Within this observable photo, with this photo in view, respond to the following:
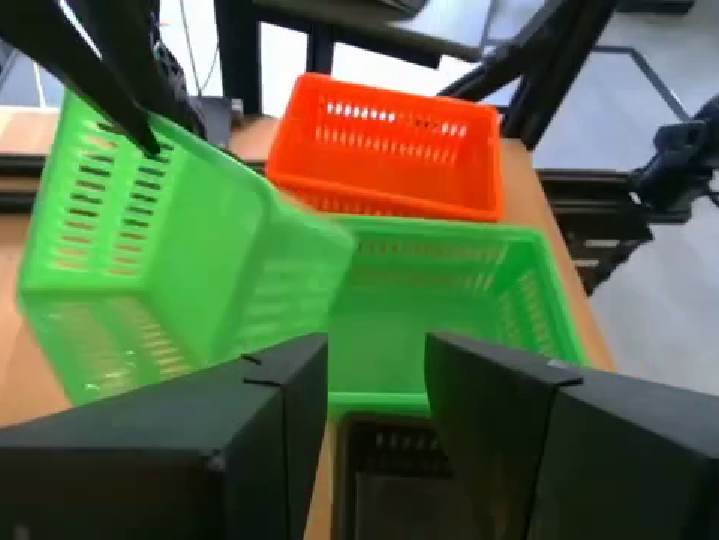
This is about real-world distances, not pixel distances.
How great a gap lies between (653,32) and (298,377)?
11.037 feet

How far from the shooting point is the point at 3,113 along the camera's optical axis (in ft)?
1.97

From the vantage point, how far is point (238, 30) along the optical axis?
31.88 inches

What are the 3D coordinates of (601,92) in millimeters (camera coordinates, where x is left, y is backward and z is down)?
(-1092, -2258, -805)

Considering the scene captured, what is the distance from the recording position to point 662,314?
1.43 metres

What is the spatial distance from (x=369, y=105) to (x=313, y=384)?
1.105 feet

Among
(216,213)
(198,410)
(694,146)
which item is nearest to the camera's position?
(198,410)

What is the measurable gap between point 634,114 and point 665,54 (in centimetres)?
68.4

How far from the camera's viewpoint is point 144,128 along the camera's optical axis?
17.0 centimetres

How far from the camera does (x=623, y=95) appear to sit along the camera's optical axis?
7.439 feet

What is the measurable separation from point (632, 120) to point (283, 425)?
2.46 meters

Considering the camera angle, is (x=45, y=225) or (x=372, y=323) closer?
(x=45, y=225)

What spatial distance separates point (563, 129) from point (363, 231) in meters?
1.97

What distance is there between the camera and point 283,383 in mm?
66

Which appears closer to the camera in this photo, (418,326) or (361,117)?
(418,326)

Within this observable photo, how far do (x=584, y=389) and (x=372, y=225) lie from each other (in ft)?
0.79

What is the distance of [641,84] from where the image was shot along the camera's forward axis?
7.742 ft

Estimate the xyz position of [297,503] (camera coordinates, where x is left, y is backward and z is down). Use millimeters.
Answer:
(10, -74, 36)

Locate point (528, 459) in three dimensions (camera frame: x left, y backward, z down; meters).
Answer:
(-0.024, -0.069, 0.027)

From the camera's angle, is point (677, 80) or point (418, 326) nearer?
point (418, 326)

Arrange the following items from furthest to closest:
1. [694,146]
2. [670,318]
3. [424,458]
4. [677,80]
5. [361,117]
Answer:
[677,80]
[670,318]
[694,146]
[361,117]
[424,458]

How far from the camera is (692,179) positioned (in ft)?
1.82

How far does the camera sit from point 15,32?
130 mm
